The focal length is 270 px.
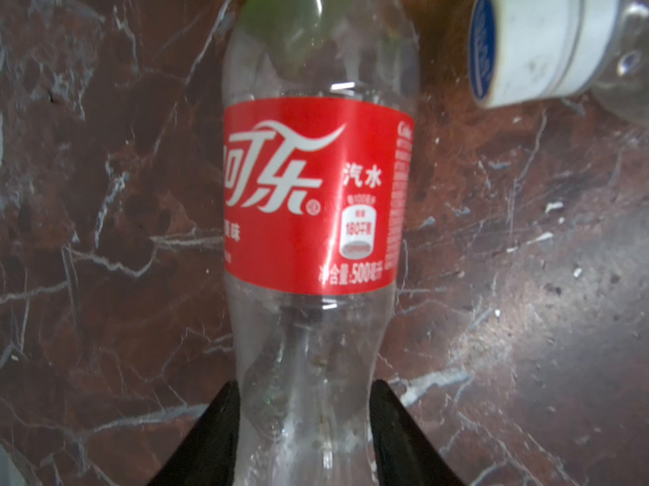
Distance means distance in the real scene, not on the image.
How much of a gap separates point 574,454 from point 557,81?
13.9 cm

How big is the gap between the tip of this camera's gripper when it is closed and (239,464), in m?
0.04

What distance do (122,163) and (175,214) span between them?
45mm

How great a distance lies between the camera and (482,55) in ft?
0.26

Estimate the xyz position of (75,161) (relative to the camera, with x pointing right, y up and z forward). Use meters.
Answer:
(-0.160, 0.049, 0.163)

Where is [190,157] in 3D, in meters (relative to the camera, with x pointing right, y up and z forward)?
(-0.073, 0.043, 0.143)

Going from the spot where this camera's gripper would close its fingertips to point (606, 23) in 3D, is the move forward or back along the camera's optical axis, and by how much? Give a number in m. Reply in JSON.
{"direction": "back", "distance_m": 0.030}

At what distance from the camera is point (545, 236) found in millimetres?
112

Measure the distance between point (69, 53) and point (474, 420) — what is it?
0.28 meters

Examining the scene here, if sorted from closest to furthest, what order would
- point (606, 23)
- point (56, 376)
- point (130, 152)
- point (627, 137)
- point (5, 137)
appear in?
point (606, 23), point (627, 137), point (130, 152), point (5, 137), point (56, 376)

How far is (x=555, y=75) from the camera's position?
72 mm

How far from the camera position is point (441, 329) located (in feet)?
0.42

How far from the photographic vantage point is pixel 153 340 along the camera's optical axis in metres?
0.17

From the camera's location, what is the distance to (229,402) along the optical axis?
81mm

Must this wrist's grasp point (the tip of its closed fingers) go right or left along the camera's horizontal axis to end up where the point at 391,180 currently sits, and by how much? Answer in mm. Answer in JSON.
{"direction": "right", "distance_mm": 25}

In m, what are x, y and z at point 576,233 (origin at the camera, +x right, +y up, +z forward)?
(0.094, 0.003, 0.110)

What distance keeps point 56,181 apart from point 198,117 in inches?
4.71

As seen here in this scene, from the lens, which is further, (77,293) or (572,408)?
(77,293)

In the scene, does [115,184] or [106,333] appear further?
[106,333]

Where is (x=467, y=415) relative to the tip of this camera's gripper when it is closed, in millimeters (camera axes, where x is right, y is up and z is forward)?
(73, -23, 37)

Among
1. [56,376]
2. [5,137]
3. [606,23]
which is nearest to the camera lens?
[606,23]

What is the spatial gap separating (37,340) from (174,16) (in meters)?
0.24

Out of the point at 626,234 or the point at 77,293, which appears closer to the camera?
the point at 626,234

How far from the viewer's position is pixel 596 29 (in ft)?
0.21

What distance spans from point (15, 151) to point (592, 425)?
353 mm

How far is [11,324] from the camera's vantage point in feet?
0.68

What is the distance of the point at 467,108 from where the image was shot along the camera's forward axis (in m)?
0.11
